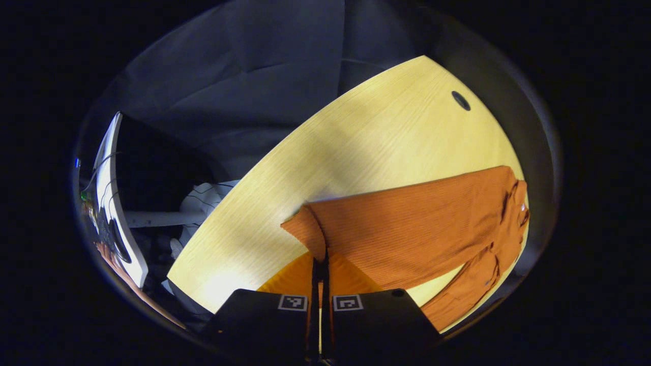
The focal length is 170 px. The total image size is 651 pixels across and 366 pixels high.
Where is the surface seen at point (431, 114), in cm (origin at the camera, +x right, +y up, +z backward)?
(14.9, 11.5, -17.0)

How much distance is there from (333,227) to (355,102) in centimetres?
15.6

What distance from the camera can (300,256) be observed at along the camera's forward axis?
0.125 metres

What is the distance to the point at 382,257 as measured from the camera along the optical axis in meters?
0.145

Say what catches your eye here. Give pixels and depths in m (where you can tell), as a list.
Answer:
- garment (407,229): 0.151 m
- table (381,126): 0.160 m
- white panel (110,203)

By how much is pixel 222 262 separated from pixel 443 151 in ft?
1.011

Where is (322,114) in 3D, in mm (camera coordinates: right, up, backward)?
(-2, 87, -157)

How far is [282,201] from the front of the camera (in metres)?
0.145

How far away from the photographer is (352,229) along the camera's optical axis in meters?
0.148

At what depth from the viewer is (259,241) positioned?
14.2cm

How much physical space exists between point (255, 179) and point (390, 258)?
16.4cm

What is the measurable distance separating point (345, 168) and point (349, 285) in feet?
0.373

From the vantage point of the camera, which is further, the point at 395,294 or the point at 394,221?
the point at 394,221

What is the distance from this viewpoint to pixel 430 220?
0.155 meters

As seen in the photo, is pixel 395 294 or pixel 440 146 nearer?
pixel 395 294

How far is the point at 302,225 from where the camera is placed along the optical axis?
0.461 feet

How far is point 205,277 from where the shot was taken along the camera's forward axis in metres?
0.136
